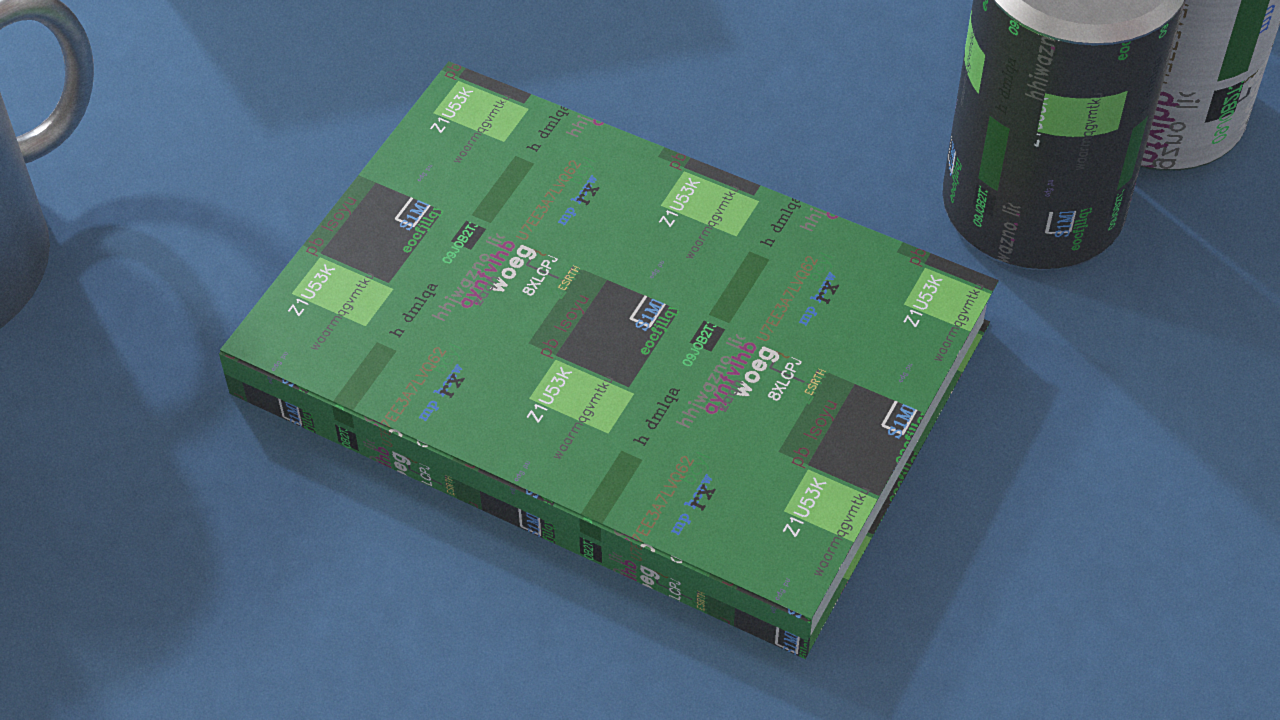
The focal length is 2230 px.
Prompt: How far apart, point to point, are the point at (620, 403) and the book at pixel (617, 351)? Roughly is fine.
Response: 0.02 m

Prompt: How far apart, point to point, are the point at (634, 203) and the point at (1034, 265)? Roughly is fine.
Response: 0.14 m

Prompt: How far apart, point to point, are the point at (1259, 206) and the point at (916, 417)? Roughly is fine.
Response: 0.17 m

Prompt: How far apart, point to point, are the point at (801, 492) and the point at (287, 612)? Roughly is fine.
Response: 0.17 m

Prompt: the book at pixel (617, 351) further than 1.7 m from cam
Reply YES or NO.
Response: NO

Prompt: How far does the point at (801, 492) lie from the point of view of this shot? Roughly is fine.
Response: Approximately 0.70 m.

Prompt: is the point at (1259, 206) further away than 2 m from cam
Reply YES or NO.
Response: NO

